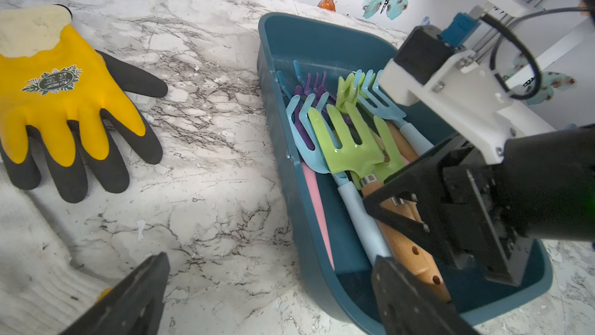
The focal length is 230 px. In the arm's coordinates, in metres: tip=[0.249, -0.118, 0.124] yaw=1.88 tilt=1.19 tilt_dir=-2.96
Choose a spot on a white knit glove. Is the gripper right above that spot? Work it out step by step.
White knit glove: pixel (2, 246)
Spot straight below the gripper: (225, 301)
Offset right in the picture ≈ -0.153 m
Offset up in the picture ≈ 0.024 m
Picture right, in the arm's axes = (cos(yaw), sin(yaw)) = (cos(1.88), sin(1.88)) = (-0.304, 0.953)
Picture up, in the arm's axes = (-sin(yaw), cos(yaw)) = (-0.953, -0.304)
Move = offset right × picture right + offset up × picture up = -0.153 × (-0.304, 0.953) + 0.024 × (-0.953, -0.304) = (0.024, -0.153) m
New position = tip + move = (0.249, -0.118) + (0.024, -0.153) = (0.273, -0.271) m
Distance to move = √(0.024² + (-0.153)²) = 0.155 m
Lined up (within 0.02 m)? 0.155 ≥ 0.02, so no
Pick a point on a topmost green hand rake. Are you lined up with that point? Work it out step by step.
Topmost green hand rake: pixel (350, 146)
Spot straight below the gripper: (225, 301)
Offset right in the picture ≈ 0.122 m
Offset up in the picture ≈ 0.138 m
Picture right, in the arm's axes = (cos(yaw), sin(yaw)) = (cos(1.88), sin(1.88)) = (-0.304, 0.953)
Picture up, in the arm's axes = (-sin(yaw), cos(yaw)) = (-0.953, -0.304)
Move = offset right × picture right + offset up × picture up = 0.122 × (-0.304, 0.953) + 0.138 × (-0.953, -0.304) = (-0.169, 0.074) m
New position = tip + move = (0.249, -0.118) + (-0.169, 0.074) = (0.080, -0.044) m
Distance to move = √((-0.169)² + 0.074²) = 0.184 m
Lined up (within 0.02 m)? 0.184 ≥ 0.02, so no
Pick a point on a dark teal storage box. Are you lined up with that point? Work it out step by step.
Dark teal storage box: pixel (293, 21)
Spot straight below the gripper: (225, 301)
Offset right in the picture ≈ 0.051 m
Offset up in the picture ≈ 0.310 m
Picture right, in the arm's axes = (cos(yaw), sin(yaw)) = (cos(1.88), sin(1.88)) = (-0.304, 0.953)
Picture up, in the arm's axes = (-sin(yaw), cos(yaw)) = (-0.953, -0.304)
Move = offset right × picture right + offset up × picture up = 0.051 × (-0.304, 0.953) + 0.310 × (-0.953, -0.304) = (-0.311, -0.046) m
New position = tip + move = (0.249, -0.118) + (-0.311, -0.046) = (-0.062, -0.164) m
Distance to move = √((-0.311)² + (-0.046)²) = 0.314 m
Lined up (within 0.02 m)? 0.314 ≥ 0.02, so no
